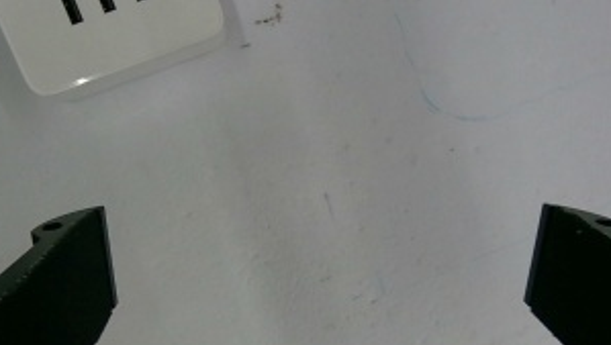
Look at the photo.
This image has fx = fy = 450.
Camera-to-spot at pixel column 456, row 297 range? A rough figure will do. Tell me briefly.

Maybe 25 cm.

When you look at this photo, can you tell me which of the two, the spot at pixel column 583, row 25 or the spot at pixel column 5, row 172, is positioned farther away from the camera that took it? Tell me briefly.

The spot at pixel column 583, row 25 is deeper.

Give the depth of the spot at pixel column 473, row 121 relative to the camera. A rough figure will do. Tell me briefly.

Close to 24 cm.

